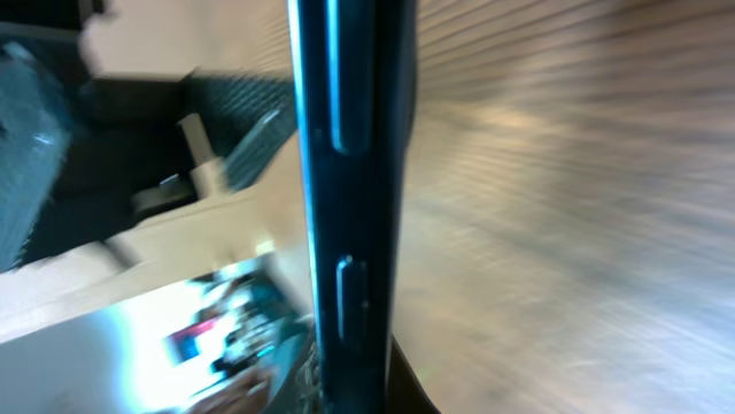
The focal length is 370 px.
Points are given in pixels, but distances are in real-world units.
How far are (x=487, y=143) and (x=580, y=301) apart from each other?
96 mm

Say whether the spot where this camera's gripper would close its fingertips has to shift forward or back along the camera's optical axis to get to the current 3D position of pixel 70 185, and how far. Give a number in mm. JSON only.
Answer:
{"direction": "forward", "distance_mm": 46}

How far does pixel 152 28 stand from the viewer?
0.88m

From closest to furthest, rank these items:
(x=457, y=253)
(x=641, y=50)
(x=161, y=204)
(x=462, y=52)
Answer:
(x=641, y=50) < (x=161, y=204) < (x=462, y=52) < (x=457, y=253)

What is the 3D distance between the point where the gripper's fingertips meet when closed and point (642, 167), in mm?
132

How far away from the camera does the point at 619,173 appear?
154 mm

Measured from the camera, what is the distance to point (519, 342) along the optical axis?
237mm

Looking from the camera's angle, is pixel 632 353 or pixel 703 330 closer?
pixel 703 330

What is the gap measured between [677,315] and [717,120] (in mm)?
79

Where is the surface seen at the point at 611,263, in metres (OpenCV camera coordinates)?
(0.113, 0.027, 0.168)

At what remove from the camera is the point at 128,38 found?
34.37 inches

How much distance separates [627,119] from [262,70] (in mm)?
489

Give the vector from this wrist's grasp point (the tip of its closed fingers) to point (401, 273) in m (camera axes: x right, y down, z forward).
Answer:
(0.035, 0.029, 0.257)

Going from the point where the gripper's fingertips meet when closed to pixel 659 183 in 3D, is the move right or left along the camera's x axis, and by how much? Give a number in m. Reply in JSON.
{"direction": "right", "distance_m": 0.114}

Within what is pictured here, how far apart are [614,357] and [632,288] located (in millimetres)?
42

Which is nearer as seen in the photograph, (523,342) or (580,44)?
(580,44)

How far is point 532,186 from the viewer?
0.19m

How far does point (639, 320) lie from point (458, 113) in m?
0.14

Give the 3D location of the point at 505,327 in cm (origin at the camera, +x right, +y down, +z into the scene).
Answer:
(9.3, 8.0, 24.5)

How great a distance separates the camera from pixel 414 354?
0.38 metres

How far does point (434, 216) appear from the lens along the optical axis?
0.28 m

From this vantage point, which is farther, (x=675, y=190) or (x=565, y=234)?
(x=565, y=234)

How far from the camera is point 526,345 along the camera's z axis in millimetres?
232

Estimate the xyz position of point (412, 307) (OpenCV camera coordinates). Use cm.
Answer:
(4.6, 9.6, 35.2)

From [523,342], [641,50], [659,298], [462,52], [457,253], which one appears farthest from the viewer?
[457,253]

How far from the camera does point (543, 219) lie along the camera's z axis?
0.634 feet

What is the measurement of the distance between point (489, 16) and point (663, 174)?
0.351 feet
